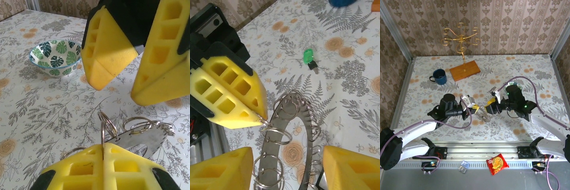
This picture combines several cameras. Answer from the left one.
The distance from the leaf-patterned bowl at column 54, row 57 to the surface at column 76, row 122 is 8.0 inches.
The estimated depth of the surface at column 154, row 10 from the camera is 4.8 inches.
The range from the camera to the surface at column 38, row 91 is 13.8 inches.
The range from the camera to the leaf-patterned bowl at column 54, row 57 is 16.1 inches.
From the lens, the surface at column 17, row 57 is about 17.4 inches away.
The surface at column 40, row 35 sits 21.0 inches from the camera.
Between the surface at column 84, row 9 and the surface at column 154, row 89, the more distant from the lens is the surface at column 84, row 9.
